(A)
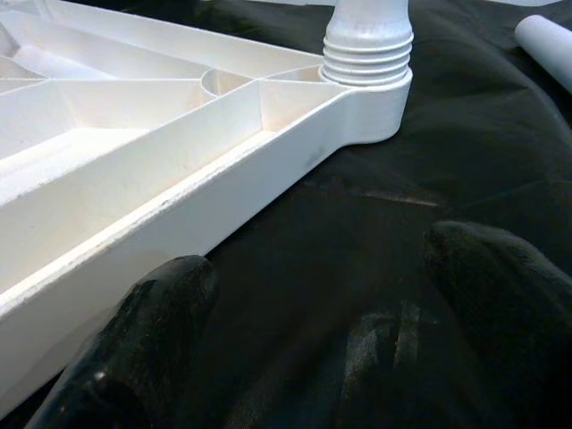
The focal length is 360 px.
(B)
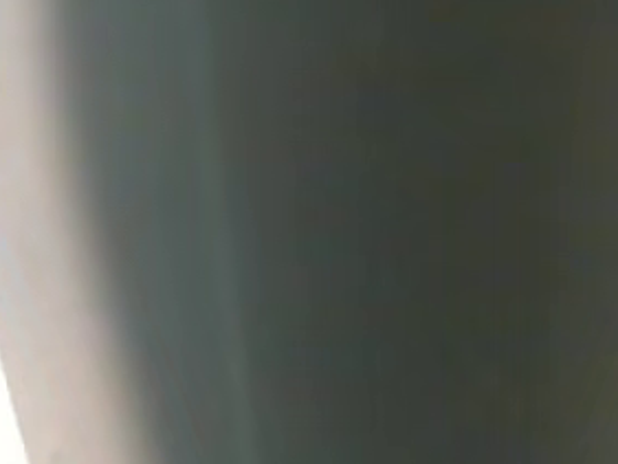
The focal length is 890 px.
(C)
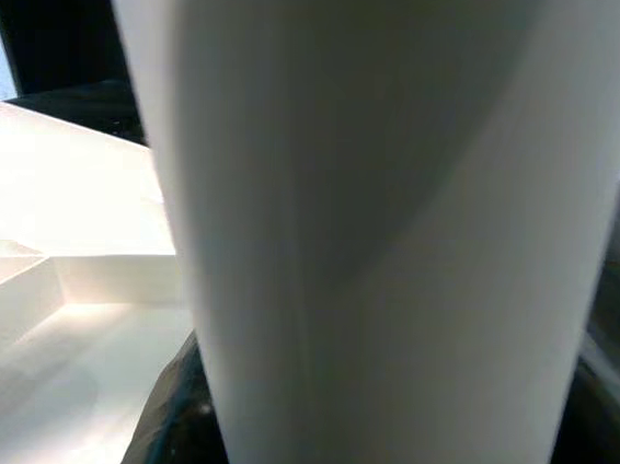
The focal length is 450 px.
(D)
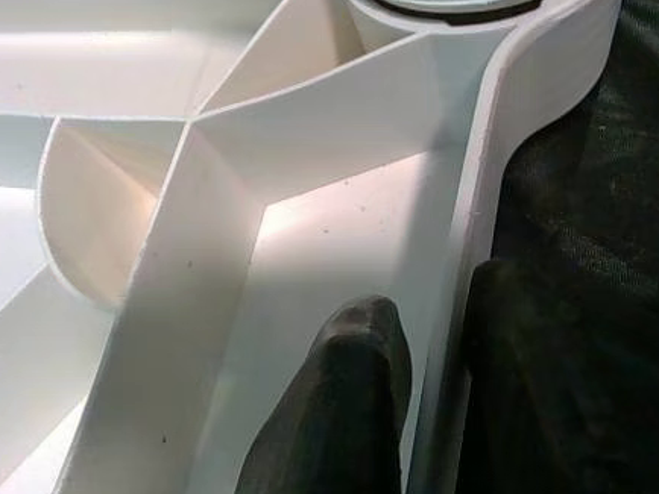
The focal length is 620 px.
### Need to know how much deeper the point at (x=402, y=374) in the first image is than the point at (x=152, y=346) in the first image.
51 millimetres, approximately.

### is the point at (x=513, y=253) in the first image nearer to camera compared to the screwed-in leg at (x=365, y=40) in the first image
yes

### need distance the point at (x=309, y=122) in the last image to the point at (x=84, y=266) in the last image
Estimated: 59 millimetres.

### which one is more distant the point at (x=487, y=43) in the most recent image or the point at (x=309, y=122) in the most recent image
The point at (x=309, y=122) in the most recent image, I'd say.

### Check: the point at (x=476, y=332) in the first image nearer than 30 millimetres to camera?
no

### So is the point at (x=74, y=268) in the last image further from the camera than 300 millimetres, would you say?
no

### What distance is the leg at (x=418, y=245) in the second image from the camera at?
Somewhere near 46 millimetres.

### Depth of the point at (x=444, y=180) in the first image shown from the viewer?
191 millimetres from the camera.

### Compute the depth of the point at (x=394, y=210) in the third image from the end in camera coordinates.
Approximately 45 millimetres.

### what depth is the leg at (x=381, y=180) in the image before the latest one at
Around 45 millimetres.

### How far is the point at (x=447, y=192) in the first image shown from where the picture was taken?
Approximately 183 millimetres.

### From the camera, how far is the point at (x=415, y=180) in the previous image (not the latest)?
I'd estimate 45 millimetres.

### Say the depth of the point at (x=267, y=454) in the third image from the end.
Roughly 51 millimetres from the viewpoint.

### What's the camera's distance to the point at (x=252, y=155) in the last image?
Its depth is about 143 millimetres.

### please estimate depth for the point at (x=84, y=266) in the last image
Roughly 140 millimetres from the viewpoint.

